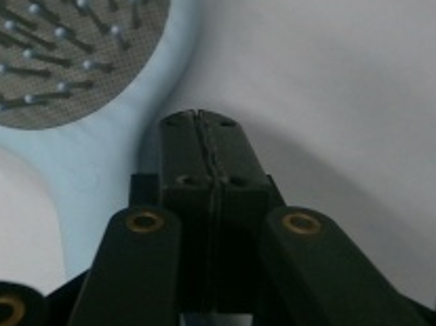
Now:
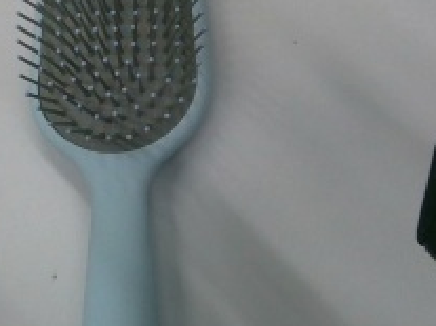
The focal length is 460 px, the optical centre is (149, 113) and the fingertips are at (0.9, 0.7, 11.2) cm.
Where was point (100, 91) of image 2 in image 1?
[21, 35]
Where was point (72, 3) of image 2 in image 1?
out of view
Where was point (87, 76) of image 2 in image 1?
[0, 19]
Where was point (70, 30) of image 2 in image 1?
out of view
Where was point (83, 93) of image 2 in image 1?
[0, 46]
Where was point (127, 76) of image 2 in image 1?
out of view
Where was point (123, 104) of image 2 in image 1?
[61, 44]
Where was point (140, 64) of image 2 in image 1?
out of view
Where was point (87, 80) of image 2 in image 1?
[1, 26]
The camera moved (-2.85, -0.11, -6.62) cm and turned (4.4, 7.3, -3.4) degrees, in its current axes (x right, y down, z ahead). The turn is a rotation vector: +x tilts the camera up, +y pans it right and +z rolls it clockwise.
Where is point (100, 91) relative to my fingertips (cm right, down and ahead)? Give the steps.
In image 1: (21, 35)
Lens distortion: small
Without the rotation = (21, 35) rotated by (-4.4, -7.3, 3.4) degrees = (-39, 59)
Disparity in x = -39 − 100 = -139 px
Pixels from centre = -39 − 149 = -188 px
Depth = (focal length × move right − pixels from centre × move ahead) / disparity = (460 × (-2.85) − (-188) × (-6.62)) / (-139) = (-1311 − 1244.56) / (-139) = -2555.56 / (-139) = 18.4 cm
Right of the camera = (x − centre x) × depth / focal length = (100 − 149) × 18.4 / 460 = -2.0 cm
Down from the camera = (y − centre y) × depth / focal length = (91 − 113) × 18.4 / 460 = -0.9 cm
Offset = (right, down, depth) − fingertips = (-2.0, -0.9, 18.4) − (0.9, 0.7, 11.2) = (-2.9, -1.6, 7.2) cm
Would closing now pinch that exact spot? no
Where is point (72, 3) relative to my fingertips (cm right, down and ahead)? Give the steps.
In image 1: out of view, so can't triangulate
Estimated depth ≈ 18.4 cm
Right of the camera = (x − centre x) × depth / focal length = (72 − 149) × 18.4 / 460 = -3.1 cm
Down from the camera = (y − centre y) × depth / focal length = (3 − 113) × 18.4 / 460 = -4.4 cm
Offset = (right, down, depth) − fingertips = (-3.1, -4.4, 18.4) − (0.9, 0.7, 11.2) = (-4.0, -5.1, 7.2) cm
Would closing now pinch that exact spot? no
